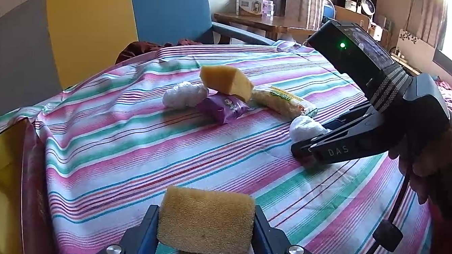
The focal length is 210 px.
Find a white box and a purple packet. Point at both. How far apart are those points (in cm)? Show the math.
White box: at (249, 1), depth ~ 94.8 cm
Purple packet: at (225, 108), depth ~ 25.2 cm
Difference in the image plane ~ 86.8 cm
Depth difference = 94.8 - 25.2 = 69.6 cm
Distance = sqrt(difference in the image plane**2 + depth difference**2) = sqrt(86.8**2 + 69.6**2) = 111.3 cm
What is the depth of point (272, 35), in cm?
82.3
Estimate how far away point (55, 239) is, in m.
0.13
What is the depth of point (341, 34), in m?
0.10
